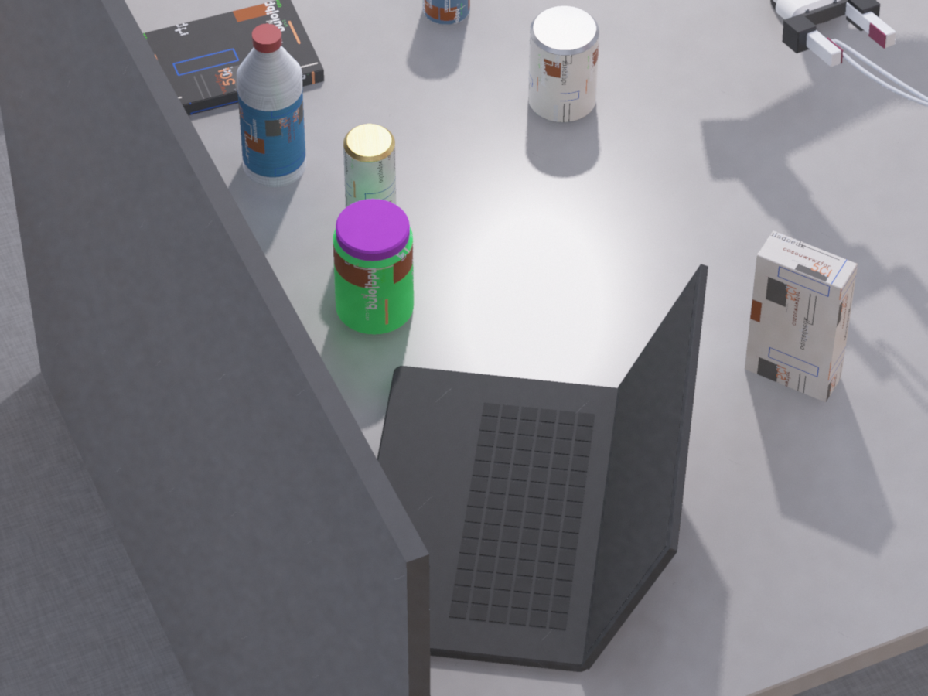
the box at (800, 315) ↔ the jar at (373, 267) distance: 0.42 m.
est. distance the point at (405, 29) to the can at (563, 64): 0.24 m.
distance from camera to the can at (563, 64): 3.40 m.
camera range to the box at (800, 315): 3.14 m.
